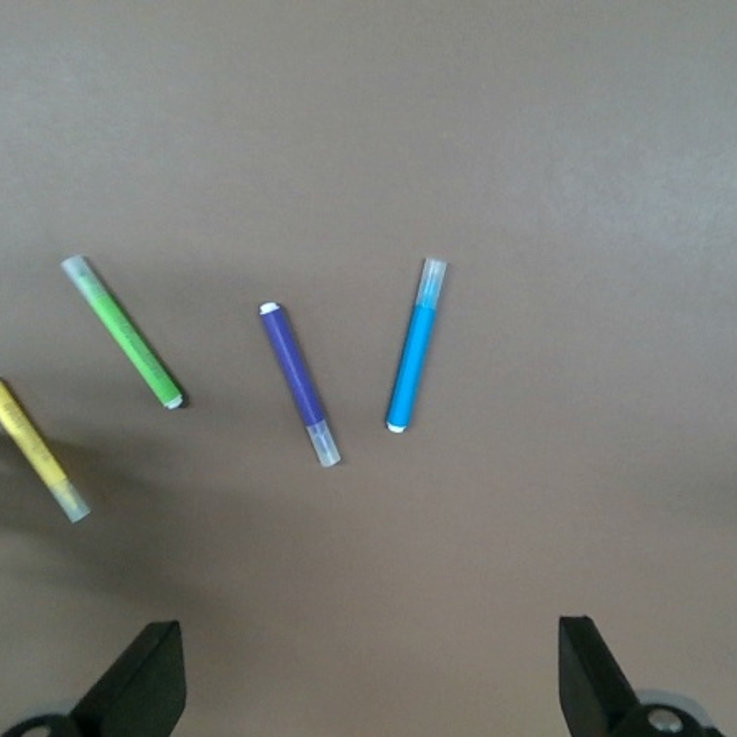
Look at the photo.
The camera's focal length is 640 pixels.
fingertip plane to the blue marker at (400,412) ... 0.32 m.
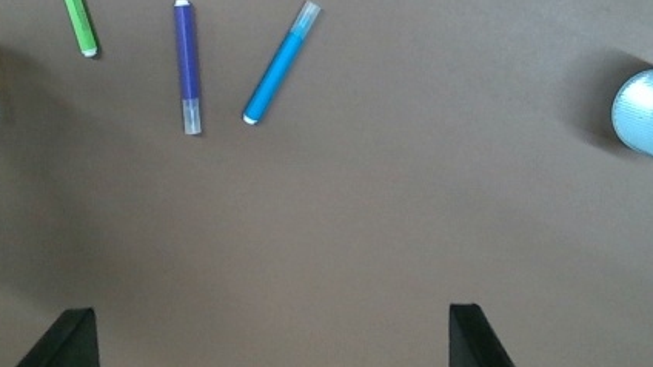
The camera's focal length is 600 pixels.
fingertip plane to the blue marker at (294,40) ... 0.42 m.
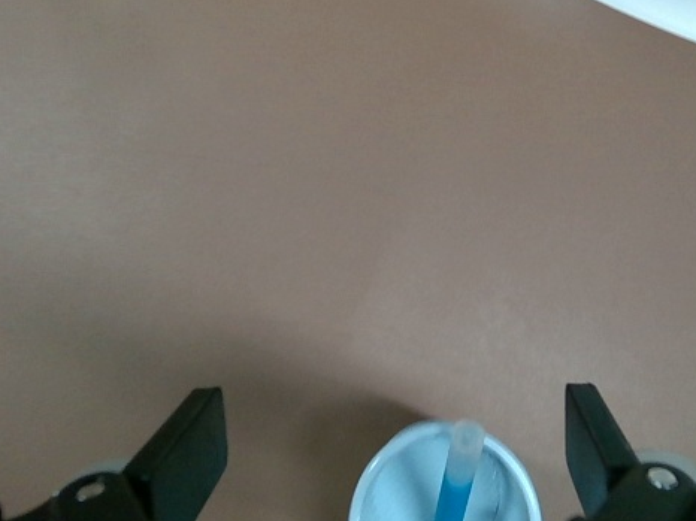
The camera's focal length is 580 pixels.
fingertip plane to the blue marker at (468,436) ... 0.10 m.
